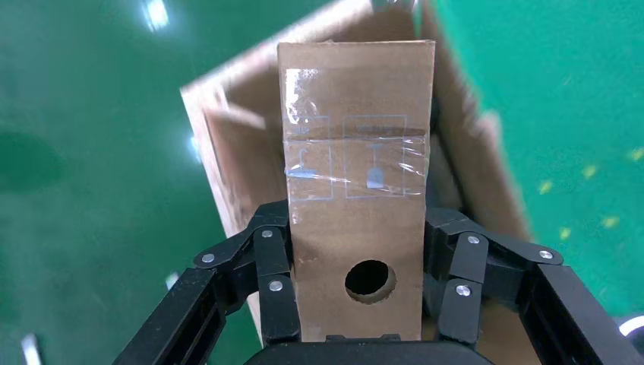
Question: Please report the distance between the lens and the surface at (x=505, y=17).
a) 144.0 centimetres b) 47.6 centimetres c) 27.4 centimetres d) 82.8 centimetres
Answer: b

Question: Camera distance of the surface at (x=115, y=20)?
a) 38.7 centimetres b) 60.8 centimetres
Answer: b

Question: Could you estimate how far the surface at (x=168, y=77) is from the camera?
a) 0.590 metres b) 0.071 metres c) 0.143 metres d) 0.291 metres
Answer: a

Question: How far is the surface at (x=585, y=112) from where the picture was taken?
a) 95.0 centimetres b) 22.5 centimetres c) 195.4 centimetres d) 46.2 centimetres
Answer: d

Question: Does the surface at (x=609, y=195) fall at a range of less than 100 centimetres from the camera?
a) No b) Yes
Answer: b

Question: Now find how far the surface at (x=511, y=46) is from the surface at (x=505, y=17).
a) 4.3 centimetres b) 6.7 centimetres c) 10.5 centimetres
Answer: a

